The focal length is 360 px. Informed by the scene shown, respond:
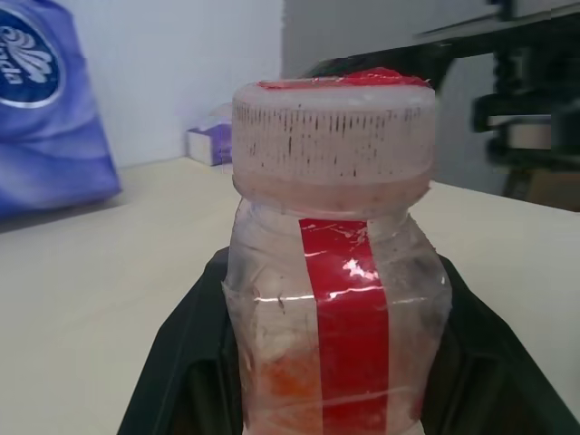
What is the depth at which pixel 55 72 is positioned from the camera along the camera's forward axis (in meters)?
0.436

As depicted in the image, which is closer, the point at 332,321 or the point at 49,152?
the point at 332,321

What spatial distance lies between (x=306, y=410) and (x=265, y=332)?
1.7cm

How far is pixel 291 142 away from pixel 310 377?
3.9cm

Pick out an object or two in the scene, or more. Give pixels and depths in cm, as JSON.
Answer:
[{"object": "bottle", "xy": [336, 298], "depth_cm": 5.7}]

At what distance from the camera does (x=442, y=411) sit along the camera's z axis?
0.206 feet

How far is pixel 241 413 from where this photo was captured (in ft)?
0.219

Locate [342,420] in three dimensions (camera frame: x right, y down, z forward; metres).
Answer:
(0.009, 0.036, 0.063)

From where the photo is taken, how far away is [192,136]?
0.717 metres

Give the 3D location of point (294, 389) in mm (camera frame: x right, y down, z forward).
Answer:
(1, 30, 62)

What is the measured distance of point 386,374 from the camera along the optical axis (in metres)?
0.061

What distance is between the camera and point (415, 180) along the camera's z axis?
0.198 feet

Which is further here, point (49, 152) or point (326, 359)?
point (49, 152)

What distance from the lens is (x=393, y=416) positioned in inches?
2.54

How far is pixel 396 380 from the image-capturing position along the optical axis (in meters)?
0.062

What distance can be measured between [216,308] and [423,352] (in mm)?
38

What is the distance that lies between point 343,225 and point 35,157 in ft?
1.550
